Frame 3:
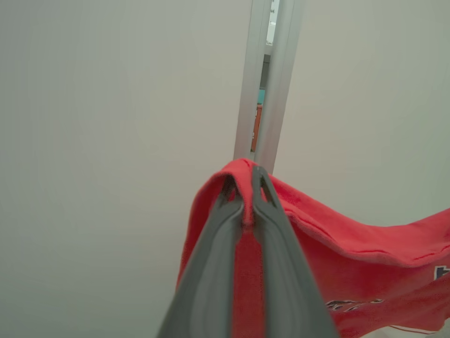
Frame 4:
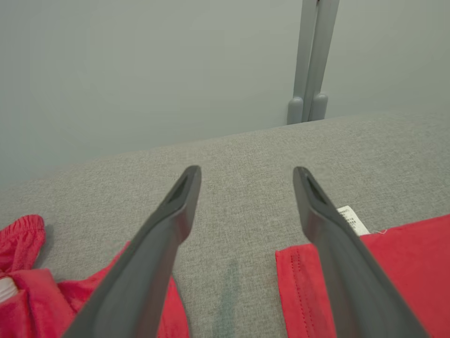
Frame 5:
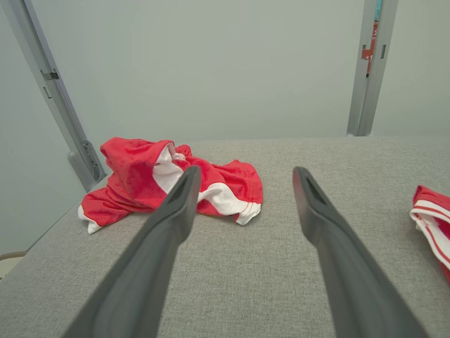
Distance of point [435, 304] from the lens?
0.166 m.
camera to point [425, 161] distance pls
0.315 m.
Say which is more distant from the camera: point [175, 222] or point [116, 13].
Point [116, 13].
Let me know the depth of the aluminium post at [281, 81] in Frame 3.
0.381 m.
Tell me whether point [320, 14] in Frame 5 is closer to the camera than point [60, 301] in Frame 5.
Nope.
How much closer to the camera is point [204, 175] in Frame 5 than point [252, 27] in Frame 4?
0.137 m.
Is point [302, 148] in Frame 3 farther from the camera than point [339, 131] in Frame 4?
Yep.
